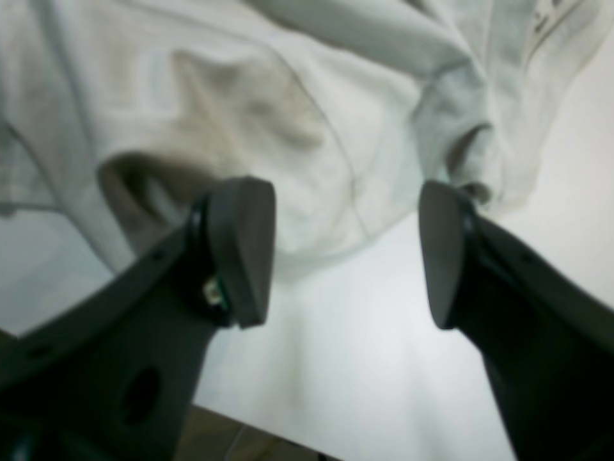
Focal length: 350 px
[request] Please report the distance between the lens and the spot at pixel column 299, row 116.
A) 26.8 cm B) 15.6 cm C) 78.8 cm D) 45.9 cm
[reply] B) 15.6 cm
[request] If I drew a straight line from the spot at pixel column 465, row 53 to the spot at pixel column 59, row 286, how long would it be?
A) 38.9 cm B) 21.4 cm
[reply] B) 21.4 cm
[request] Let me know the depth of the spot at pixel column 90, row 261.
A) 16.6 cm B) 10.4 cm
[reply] A) 16.6 cm
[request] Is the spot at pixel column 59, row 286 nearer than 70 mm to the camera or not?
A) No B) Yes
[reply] A) No
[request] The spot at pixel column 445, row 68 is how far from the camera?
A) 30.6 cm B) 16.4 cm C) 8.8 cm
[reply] B) 16.4 cm
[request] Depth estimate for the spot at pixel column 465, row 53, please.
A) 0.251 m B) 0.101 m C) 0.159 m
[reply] C) 0.159 m
